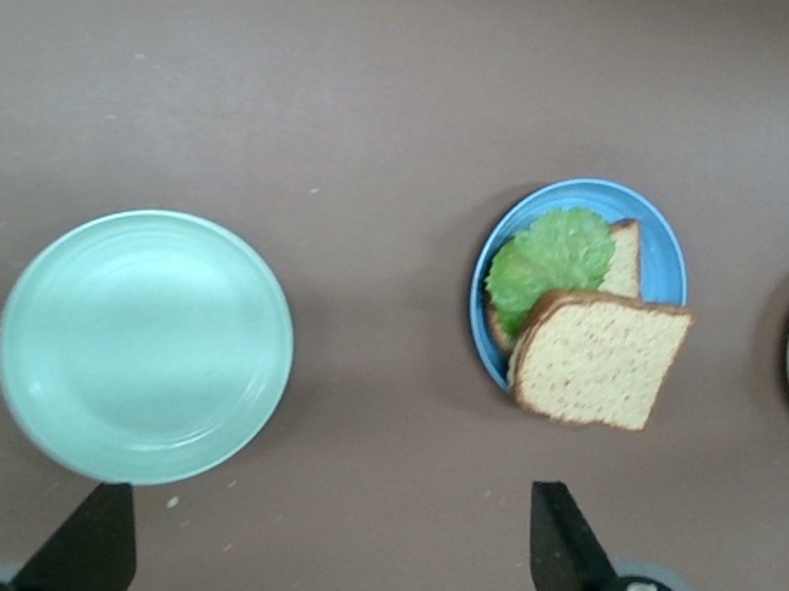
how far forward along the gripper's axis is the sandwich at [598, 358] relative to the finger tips Approximately 36.4 cm.
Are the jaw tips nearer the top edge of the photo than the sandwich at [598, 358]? No.
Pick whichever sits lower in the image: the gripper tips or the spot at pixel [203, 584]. The spot at pixel [203, 584] is lower in the image.
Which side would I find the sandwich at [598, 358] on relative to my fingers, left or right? Looks like right.
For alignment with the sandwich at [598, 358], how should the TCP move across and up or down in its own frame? Shift 18.5 cm right and 6.2 cm down.
